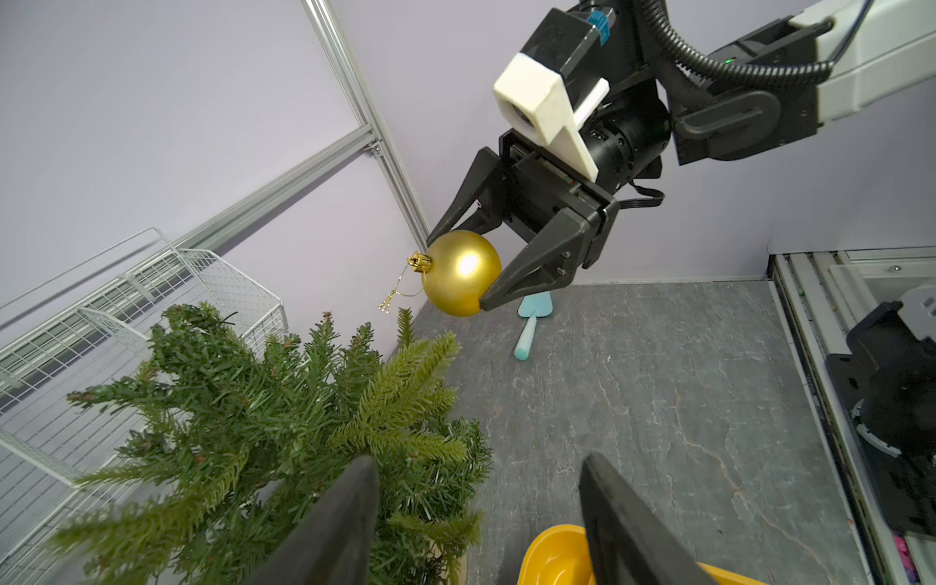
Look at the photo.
What lateral offset do the fingertips have to make up to be aligned with the yellow tray at column 557, row 561?
(1) 3.6 inches to the left
(2) 3.6 inches to the right
2
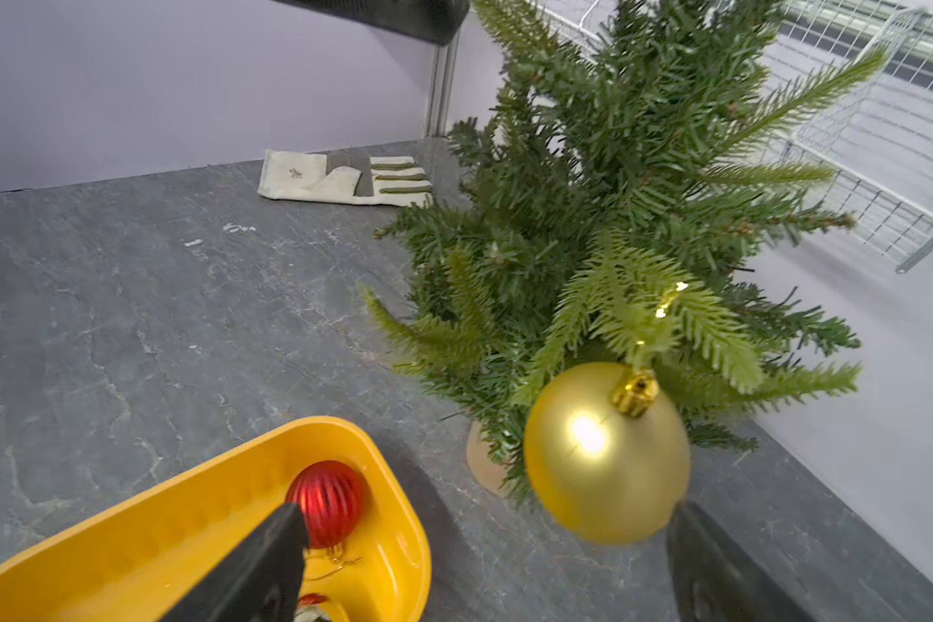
What lateral offset do the fingertips have to make up to be aligned with the gold bauble at column 608, row 463?
(1) 1.5 inches to the left
(2) 1.5 inches to the right
2
